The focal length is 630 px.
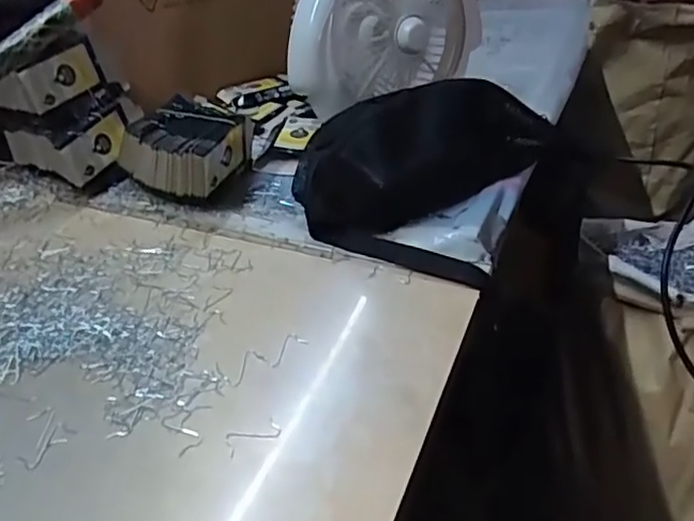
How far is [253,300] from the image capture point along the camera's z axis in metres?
0.513

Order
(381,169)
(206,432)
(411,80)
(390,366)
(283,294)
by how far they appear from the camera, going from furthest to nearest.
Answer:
(411,80)
(381,169)
(283,294)
(390,366)
(206,432)

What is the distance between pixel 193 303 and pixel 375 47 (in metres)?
0.372

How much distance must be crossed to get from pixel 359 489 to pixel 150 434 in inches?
5.52

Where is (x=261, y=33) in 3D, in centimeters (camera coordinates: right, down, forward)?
(-12.3, -32.6, 87.9)

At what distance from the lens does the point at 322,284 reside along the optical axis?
1.749ft

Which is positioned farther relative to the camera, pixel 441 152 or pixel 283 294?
pixel 441 152

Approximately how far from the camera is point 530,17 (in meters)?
1.181

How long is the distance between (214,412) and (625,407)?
2.157 feet

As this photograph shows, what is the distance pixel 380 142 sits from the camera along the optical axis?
58.6 cm

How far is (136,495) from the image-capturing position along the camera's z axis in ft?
1.237

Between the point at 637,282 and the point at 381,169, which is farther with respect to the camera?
the point at 637,282

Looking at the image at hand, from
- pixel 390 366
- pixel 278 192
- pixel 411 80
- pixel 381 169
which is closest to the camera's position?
pixel 390 366

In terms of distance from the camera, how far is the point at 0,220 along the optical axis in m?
0.632

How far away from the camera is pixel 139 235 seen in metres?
0.603

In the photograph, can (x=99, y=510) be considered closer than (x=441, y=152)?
Yes

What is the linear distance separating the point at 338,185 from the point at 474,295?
0.162 meters

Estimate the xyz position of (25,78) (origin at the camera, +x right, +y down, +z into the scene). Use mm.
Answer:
(-317, -178, 593)

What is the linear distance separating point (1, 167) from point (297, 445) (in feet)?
1.769

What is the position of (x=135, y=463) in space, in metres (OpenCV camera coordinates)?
(-0.131, 0.125, 0.394)

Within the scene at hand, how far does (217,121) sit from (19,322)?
275 millimetres

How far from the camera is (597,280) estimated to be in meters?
0.854

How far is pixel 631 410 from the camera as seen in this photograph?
882 mm
